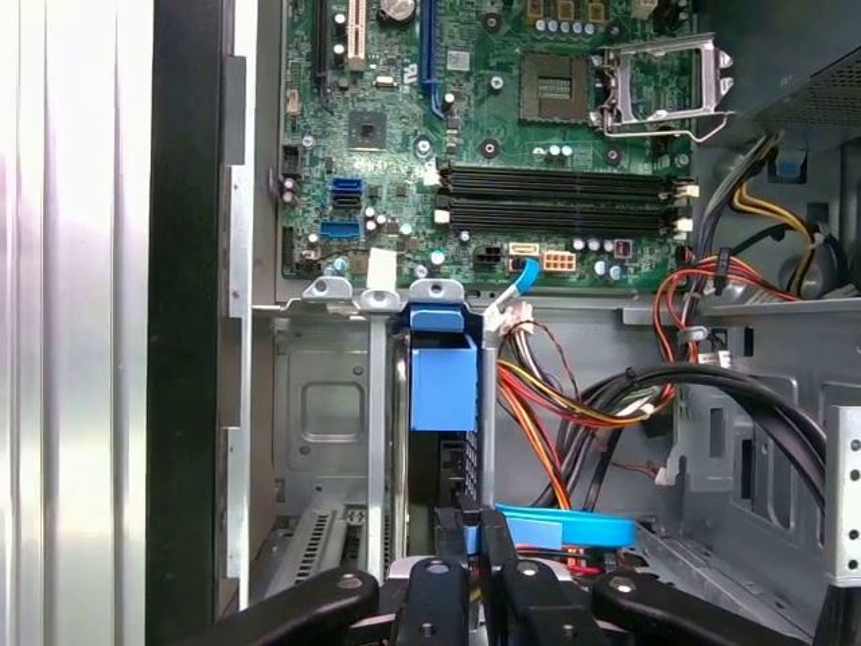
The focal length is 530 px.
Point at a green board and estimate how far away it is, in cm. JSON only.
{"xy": [474, 54], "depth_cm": 31.6}
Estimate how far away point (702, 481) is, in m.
0.282
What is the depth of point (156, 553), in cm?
14.7
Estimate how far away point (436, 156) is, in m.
0.314
